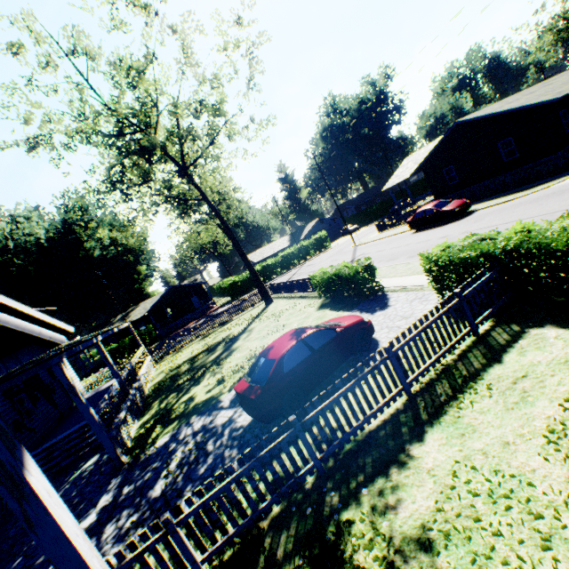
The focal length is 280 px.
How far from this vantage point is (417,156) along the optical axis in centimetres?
3281

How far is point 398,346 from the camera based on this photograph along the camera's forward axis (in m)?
6.29

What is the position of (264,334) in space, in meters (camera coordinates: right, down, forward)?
(-1.19, 3.00, 16.98)

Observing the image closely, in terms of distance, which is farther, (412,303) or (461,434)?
(412,303)

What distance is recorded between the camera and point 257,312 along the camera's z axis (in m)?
25.0

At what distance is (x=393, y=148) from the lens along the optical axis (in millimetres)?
71688

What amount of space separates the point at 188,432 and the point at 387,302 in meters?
9.15

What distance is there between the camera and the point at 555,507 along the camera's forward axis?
134 inches

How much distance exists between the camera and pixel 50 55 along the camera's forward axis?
1508 cm

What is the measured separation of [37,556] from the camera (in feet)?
24.3

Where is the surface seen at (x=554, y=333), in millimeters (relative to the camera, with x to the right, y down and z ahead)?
(5657, 1035, 5965)

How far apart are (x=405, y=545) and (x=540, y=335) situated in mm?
5119

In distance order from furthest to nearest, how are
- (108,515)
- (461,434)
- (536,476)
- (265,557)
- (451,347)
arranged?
1. (108,515)
2. (451,347)
3. (461,434)
4. (265,557)
5. (536,476)

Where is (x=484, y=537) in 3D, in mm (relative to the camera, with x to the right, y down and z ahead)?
(2423, 3070, 3453)

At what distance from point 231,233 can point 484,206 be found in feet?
63.8

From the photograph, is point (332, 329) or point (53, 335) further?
point (332, 329)

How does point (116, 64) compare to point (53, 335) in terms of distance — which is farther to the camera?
point (116, 64)

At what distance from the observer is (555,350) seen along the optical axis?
5.55 metres

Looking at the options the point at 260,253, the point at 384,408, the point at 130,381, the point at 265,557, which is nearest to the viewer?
the point at 265,557

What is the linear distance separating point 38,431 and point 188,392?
337 inches

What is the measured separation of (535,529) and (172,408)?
12771mm

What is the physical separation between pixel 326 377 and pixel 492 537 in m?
5.06

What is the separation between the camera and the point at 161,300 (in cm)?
4694
